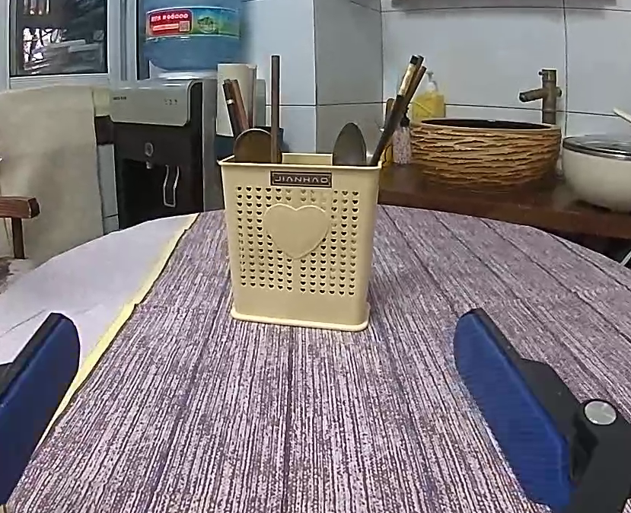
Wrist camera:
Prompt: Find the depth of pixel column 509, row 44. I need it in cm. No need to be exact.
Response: Around 117 centimetres.

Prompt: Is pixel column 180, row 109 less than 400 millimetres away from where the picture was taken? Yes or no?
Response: No

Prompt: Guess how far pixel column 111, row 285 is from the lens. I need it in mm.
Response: The depth is 504 millimetres.

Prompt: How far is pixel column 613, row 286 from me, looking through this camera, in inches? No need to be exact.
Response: 20 inches, roughly.

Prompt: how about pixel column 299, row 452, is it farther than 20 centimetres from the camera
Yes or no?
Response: Yes

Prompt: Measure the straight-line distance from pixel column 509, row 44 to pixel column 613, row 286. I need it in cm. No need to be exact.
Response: My estimate is 95 centimetres.

